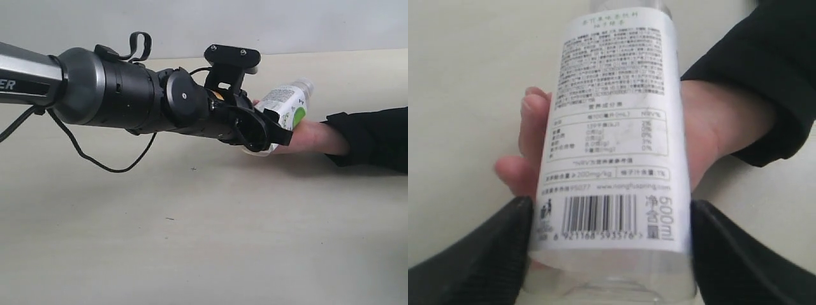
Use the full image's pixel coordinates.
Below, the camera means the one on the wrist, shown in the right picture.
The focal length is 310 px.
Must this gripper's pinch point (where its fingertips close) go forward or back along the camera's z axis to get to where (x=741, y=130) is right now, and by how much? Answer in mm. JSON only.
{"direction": "forward", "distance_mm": 72}

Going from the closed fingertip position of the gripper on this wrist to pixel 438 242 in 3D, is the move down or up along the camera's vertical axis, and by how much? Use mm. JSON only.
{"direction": "down", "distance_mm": 34}

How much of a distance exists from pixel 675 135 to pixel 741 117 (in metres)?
0.10

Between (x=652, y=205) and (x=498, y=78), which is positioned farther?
(x=498, y=78)

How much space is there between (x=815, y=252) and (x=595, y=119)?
22.8 cm

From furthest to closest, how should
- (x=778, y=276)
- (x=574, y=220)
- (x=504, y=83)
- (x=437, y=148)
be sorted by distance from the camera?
(x=504, y=83) → (x=437, y=148) → (x=574, y=220) → (x=778, y=276)

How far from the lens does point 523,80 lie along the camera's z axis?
266 mm

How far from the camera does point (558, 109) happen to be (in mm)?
119

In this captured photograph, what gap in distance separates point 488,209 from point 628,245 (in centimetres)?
15.0

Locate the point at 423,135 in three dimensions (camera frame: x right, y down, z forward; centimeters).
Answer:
(-13.5, -0.2, 22.8)

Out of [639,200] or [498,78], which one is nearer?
[639,200]

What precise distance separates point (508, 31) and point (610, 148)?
0.748ft

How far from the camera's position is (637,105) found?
0.367 ft

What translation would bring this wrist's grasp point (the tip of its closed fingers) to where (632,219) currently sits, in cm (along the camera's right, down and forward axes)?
(0.5, -0.7, -2.4)

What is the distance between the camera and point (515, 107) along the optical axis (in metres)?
0.25

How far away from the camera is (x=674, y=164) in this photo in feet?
0.35

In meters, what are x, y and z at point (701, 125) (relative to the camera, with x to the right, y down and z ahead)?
(0.050, -0.008, 0.174)

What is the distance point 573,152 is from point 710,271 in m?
0.06

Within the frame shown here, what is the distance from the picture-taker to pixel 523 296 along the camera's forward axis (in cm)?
19.3

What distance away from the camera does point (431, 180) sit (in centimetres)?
21.5

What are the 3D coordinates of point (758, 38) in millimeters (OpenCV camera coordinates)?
(91, -62, 195)

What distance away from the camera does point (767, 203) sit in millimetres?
254

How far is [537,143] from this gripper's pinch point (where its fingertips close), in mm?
62

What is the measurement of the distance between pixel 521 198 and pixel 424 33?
0.752 feet

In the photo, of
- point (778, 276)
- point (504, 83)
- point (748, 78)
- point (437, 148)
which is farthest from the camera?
point (504, 83)

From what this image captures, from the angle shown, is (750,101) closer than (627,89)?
No

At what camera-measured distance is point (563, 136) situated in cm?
11.2
